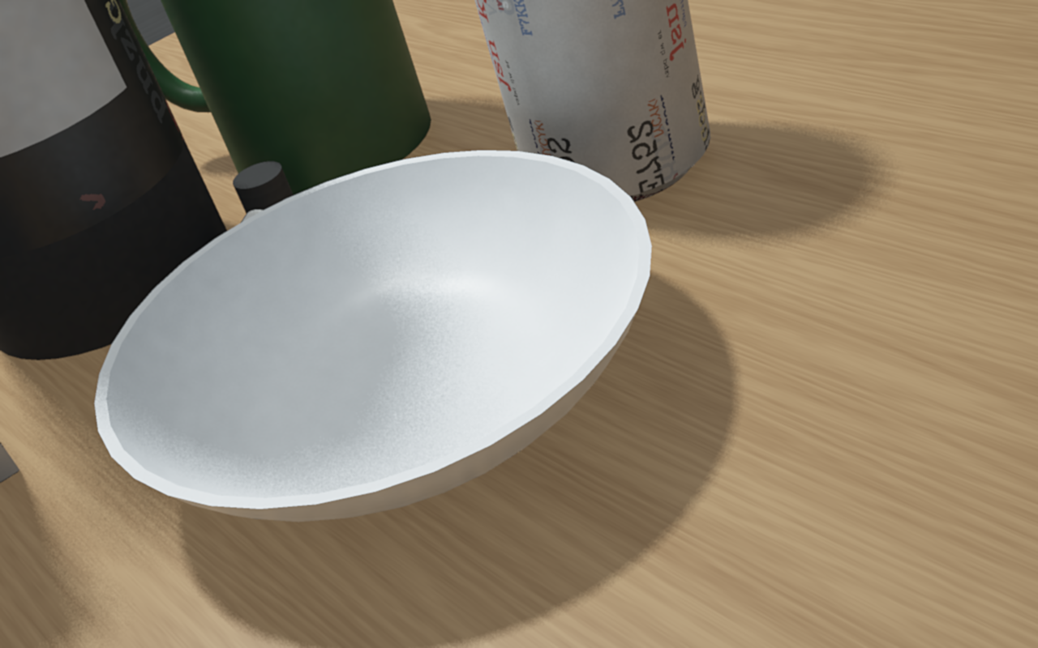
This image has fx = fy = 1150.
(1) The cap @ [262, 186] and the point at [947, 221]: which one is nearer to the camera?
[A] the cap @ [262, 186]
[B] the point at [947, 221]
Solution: B
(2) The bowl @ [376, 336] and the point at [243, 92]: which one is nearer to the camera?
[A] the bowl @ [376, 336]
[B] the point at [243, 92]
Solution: A
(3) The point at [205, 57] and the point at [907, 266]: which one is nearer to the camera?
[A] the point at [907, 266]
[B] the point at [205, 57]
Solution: A
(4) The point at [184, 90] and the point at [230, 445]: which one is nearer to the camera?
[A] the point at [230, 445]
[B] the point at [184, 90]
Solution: A
